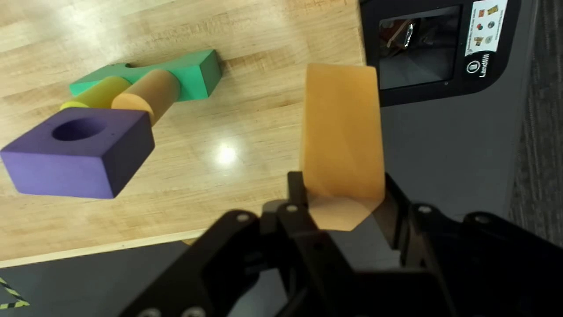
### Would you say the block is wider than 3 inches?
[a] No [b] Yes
a

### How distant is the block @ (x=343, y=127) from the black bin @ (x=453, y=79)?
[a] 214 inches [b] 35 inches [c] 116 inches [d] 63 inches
b

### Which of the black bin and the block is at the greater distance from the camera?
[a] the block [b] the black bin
b

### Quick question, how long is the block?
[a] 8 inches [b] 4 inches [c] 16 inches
b

